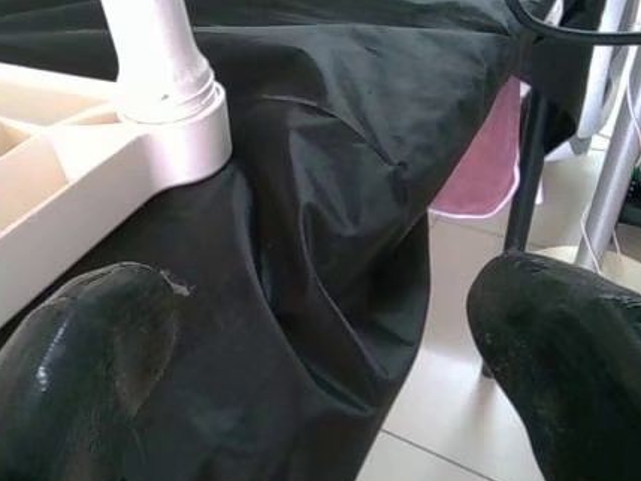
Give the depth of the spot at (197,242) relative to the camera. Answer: 26.1 cm
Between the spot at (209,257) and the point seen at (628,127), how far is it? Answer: 83.7 cm
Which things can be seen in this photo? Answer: There is a dark cloth, a white plastic frame with a post, a pink item with a pale edge, some poles, a black cable, a tiled floor and two dark gripper fingers.
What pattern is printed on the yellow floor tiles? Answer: The floor tiles are white and plain.
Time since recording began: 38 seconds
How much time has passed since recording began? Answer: 38 seconds have passed since recording began.
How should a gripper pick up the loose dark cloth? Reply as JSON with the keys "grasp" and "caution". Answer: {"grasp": "pinch a raised fold between the fingers", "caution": "lift slowly so it does not snag on the white plastic piece"}
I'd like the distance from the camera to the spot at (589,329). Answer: 7.5 cm
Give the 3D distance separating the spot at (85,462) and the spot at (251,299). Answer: 18.3 cm
